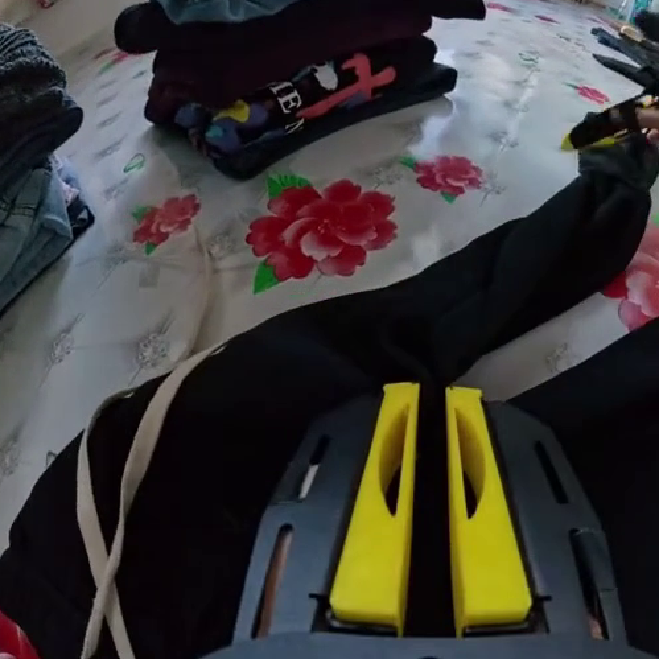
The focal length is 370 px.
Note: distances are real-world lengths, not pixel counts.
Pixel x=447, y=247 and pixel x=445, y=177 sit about 12 cm from each other.
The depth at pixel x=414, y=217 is 39 cm.
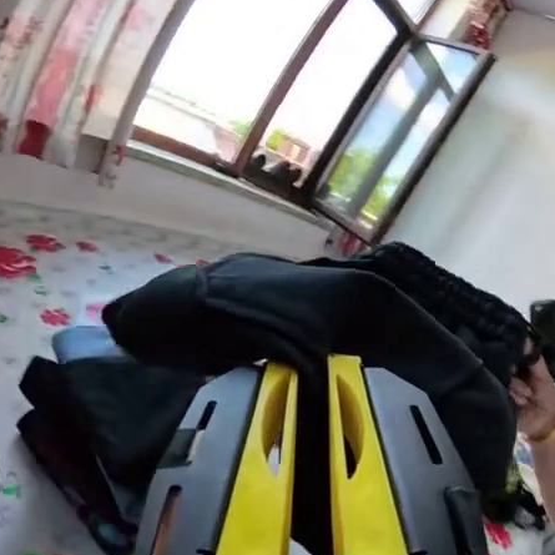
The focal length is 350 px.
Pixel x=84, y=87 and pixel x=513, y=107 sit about 241 cm from each other.
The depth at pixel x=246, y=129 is 197 cm.
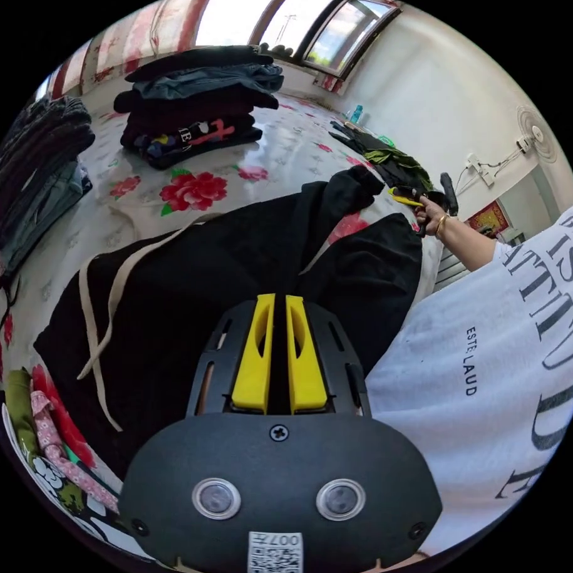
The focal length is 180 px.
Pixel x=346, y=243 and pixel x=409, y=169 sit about 95 cm from each other.
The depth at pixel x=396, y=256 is 47 cm.
